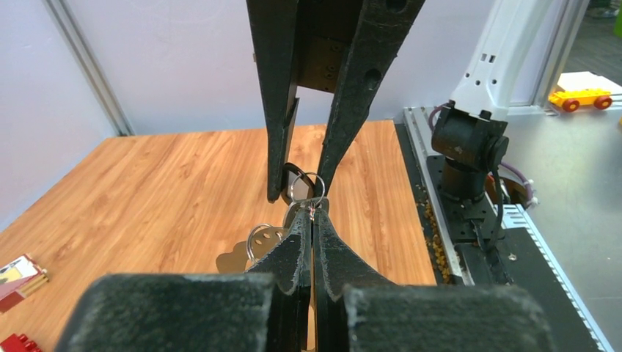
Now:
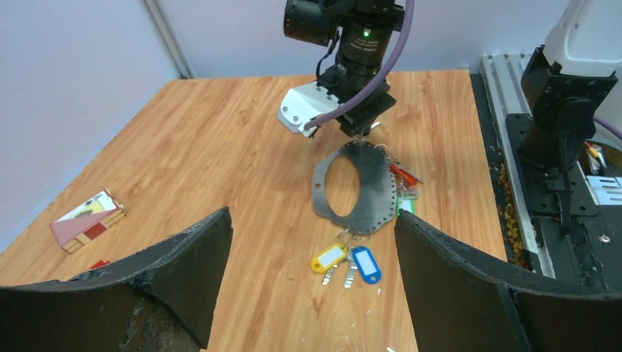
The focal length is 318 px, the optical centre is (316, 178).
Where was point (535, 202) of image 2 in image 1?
[455, 231]
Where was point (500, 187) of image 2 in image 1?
[427, 220]
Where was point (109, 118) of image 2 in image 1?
[36, 177]
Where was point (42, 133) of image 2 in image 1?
out of view
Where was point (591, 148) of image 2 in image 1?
[495, 181]
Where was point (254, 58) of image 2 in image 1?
[196, 114]
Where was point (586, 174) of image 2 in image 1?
[494, 203]
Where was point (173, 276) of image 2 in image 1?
on the gripper
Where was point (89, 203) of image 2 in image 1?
[4, 271]
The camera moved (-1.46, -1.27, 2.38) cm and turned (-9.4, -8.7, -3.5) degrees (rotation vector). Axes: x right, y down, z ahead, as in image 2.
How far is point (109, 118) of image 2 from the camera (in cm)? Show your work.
In image 1: (36, 177)
Lens distortion: small
Without the rotation = (36, 177) rotated by (9.4, 8.7, 3.5) degrees = (110, 113)
Disparity in y = 113 - 118 = -5 px, too small to triangulate
Estimated depth ≈ 65.5 cm
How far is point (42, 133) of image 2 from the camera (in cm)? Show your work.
In image 1: out of view, so can't triangulate
Estimated depth ≈ 53.5 cm
